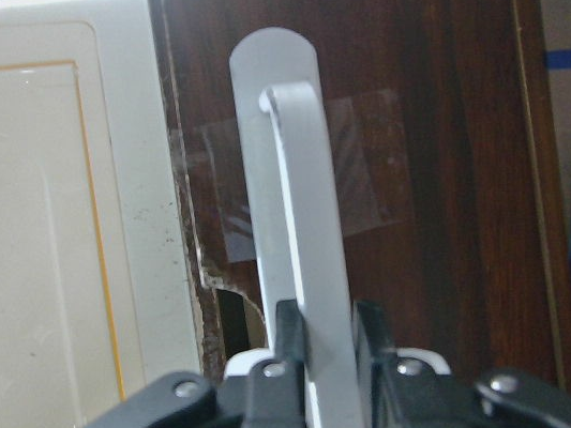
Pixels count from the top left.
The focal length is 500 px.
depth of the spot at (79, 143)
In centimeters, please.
about 25.9 centimeters
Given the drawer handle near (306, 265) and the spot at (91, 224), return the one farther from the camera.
the spot at (91, 224)
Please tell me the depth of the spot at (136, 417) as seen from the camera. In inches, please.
about 3.8 inches
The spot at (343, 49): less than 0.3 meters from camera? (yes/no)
yes
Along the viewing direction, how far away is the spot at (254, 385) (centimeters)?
about 10.5 centimeters
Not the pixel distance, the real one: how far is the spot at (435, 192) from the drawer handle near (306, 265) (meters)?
about 0.146 meters
